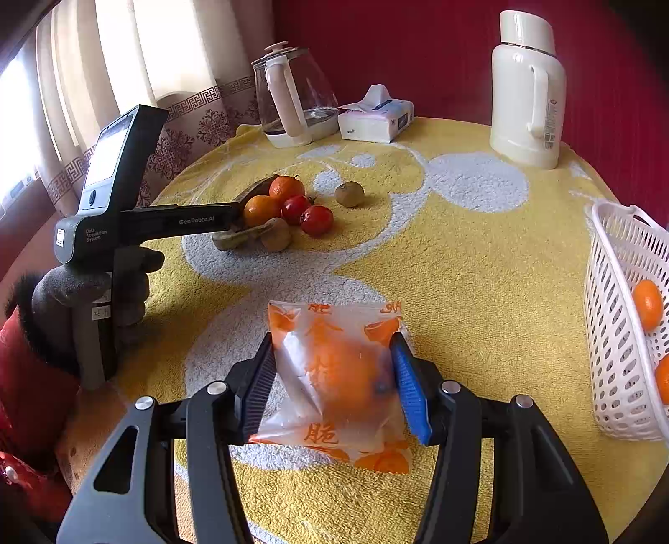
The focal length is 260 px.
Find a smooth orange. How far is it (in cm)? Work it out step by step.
Location: (261, 208)
Opposite edges: (243, 216), (278, 202)
Size in the image = √((278 - 243)² + (216 - 202)²) = 38 px
Actual size ≈ 3.6 cm
Distance = focal length × actual size / size in the image = 260 × 3.6 / 38 = 24.6 cm
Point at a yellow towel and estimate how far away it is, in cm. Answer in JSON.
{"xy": [479, 242], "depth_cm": 18.5}
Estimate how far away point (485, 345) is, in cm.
13.0
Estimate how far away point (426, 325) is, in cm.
14.8
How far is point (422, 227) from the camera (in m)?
0.21
